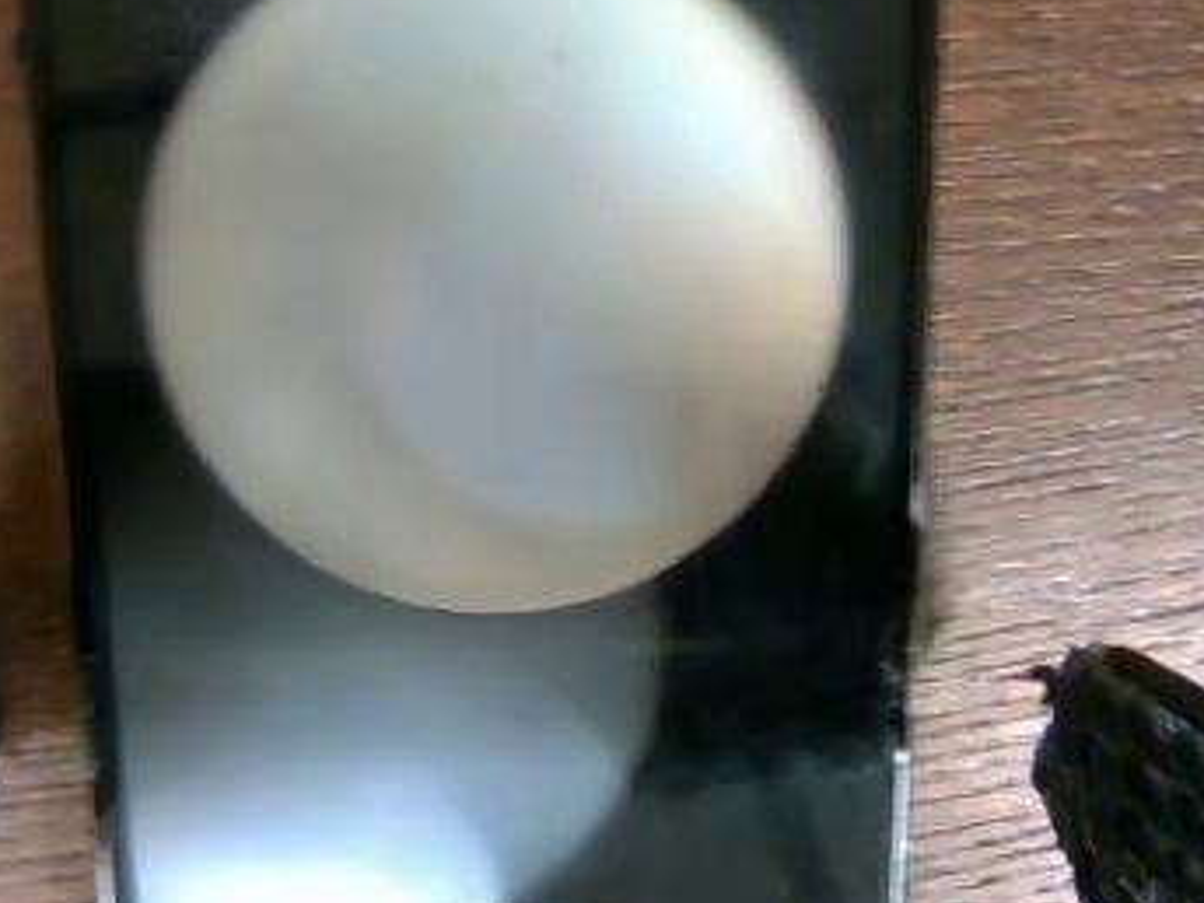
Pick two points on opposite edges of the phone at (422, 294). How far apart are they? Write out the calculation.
Real size ≈ 7.4 cm
Opposite edges: (50, 294), (922, 294)
Apparent size = 922 - 50 = 872 px
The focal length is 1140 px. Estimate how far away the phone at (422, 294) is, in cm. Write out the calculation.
Distance = focal length * real size / apparent size = 1140 * 7.4 / 872 = 9.7 cm
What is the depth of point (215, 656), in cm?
9.8
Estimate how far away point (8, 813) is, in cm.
10.1
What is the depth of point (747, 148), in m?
0.10
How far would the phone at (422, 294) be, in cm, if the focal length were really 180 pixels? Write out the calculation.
Distance = focal length * real size / apparent size = 180 * 7.4 / 872 = 1.5 cm
